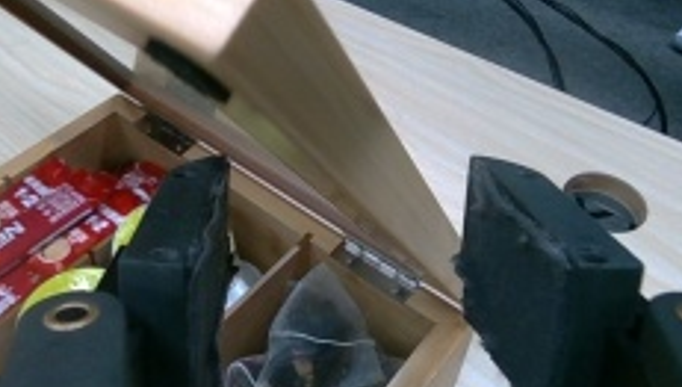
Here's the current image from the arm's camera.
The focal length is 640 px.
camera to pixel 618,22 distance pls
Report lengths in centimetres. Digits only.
172.3
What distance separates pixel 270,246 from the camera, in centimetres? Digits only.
31.4
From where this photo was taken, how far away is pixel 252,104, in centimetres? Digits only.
6.2
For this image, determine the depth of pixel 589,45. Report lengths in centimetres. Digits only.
164.6
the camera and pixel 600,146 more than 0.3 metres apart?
Yes
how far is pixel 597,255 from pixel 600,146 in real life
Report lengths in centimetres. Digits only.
40.5
